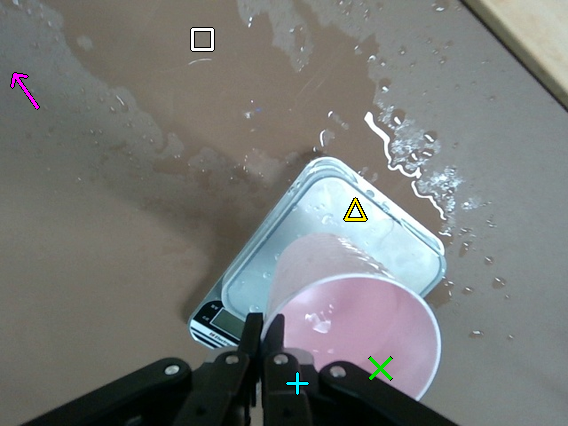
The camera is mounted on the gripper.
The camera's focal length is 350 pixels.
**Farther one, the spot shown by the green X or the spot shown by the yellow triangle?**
spot shown by the yellow triangle

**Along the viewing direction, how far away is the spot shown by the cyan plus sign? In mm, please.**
102

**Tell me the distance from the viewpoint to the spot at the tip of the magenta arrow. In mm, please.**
251

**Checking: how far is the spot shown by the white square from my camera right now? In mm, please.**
251

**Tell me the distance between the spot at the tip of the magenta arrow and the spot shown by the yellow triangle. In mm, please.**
270

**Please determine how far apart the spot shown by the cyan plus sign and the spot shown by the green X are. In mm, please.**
95

